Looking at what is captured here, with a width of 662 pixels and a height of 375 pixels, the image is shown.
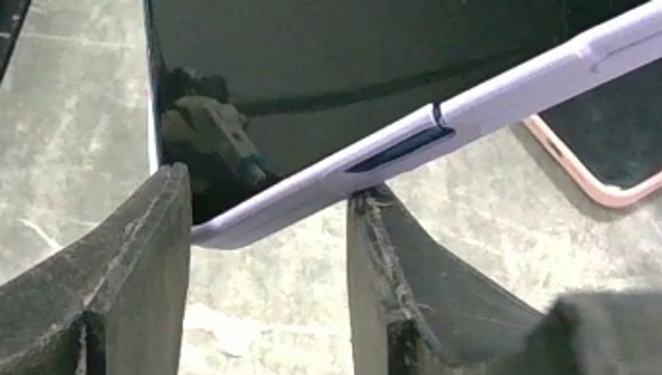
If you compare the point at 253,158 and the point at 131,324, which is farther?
the point at 253,158

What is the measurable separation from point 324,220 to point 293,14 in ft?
0.761

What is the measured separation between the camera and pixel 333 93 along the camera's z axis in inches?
5.06

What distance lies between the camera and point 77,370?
0.245ft

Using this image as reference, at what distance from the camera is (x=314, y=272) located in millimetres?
353

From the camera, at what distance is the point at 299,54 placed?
0.135 metres

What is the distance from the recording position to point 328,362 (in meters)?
0.334

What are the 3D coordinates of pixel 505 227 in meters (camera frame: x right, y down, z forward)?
(0.075, 0.016, 0.367)

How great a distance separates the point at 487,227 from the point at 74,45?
220 millimetres

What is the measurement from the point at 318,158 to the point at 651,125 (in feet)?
0.968

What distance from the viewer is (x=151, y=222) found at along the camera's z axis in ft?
0.383

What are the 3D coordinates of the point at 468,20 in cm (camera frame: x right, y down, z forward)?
(1.9, -2.4, 11.6)

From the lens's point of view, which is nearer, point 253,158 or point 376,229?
point 376,229

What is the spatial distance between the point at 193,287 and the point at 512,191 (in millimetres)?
145

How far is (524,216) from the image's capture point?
1.214 feet

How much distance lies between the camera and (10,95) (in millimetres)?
394

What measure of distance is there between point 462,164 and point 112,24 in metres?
0.190

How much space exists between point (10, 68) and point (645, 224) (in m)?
0.305

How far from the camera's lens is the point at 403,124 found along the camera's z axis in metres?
0.119

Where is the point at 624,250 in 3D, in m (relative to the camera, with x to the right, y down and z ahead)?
(0.124, 0.026, 0.363)

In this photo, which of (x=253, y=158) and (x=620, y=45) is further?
(x=253, y=158)
